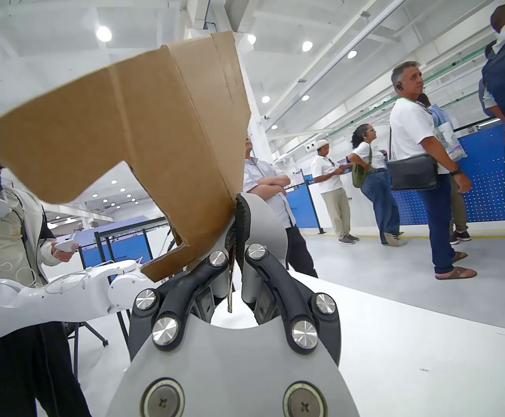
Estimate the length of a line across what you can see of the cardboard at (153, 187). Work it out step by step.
Real size ≈ 8.7 cm
Endpoints: (104, 68), (185, 265)
Apparent size = sqrt((185 - 104)^2 + (265 - 68)^2) = 213 px
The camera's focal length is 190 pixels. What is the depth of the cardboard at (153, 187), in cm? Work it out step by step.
Depth = focal length * real size / apparent size = 190 * 8.7 / 213 = 7.8 cm
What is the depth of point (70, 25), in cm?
207.0
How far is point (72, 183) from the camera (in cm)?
6.0
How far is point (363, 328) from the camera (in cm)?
37.4
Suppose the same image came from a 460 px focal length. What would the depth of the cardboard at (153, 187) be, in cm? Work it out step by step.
Depth = focal length * real size / apparent size = 460 * 8.7 / 213 = 18.8 cm
